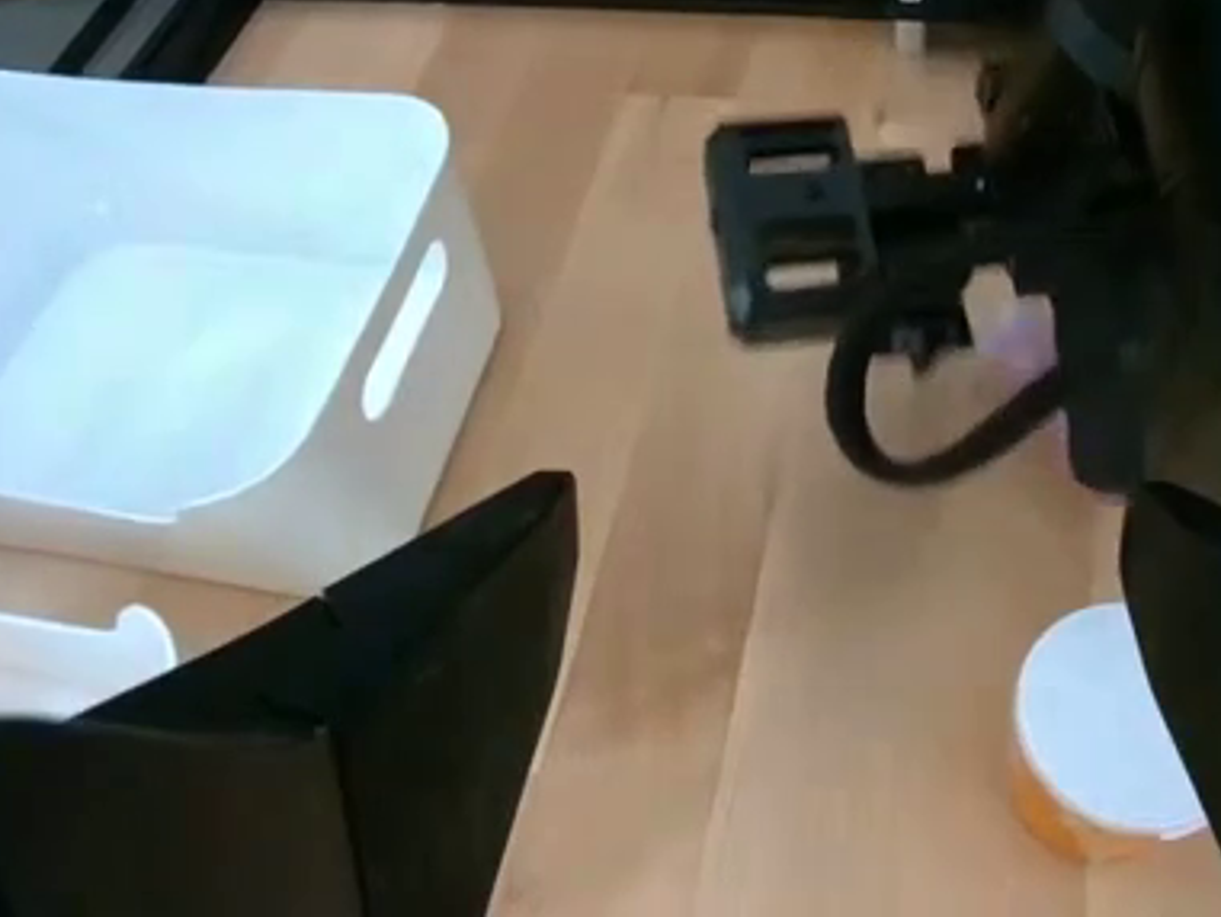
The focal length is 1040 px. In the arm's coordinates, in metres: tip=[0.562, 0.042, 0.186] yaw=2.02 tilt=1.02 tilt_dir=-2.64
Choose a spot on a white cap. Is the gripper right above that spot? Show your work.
White cap: pixel (1088, 719)
Spot straight below the gripper: (872, 896)
Error right in the image ≈ 0.045 m
Error up in the image ≈ 0.018 m
Image right, in the arm's axes = (cos(yaw), sin(yaw)) = (cos(2.02), sin(2.02)) = (-0.434, 0.901)
Image up, in the arm's axes = (-sin(yaw), cos(yaw)) = (-0.901, -0.434)
Move = error right · image right + error up · image up = 0.045 · (-0.434, 0.901) + 0.018 · (-0.901, -0.434) = (-0.036, 0.033) m
Target = tip + move = (0.562, 0.042) + (-0.036, 0.033) = (0.526, 0.075) m
Distance to move = √((-0.036)² + 0.033²) = 0.049 m
Lined up (within 0.02 m)? 0.049 ≥ 0.02, so no
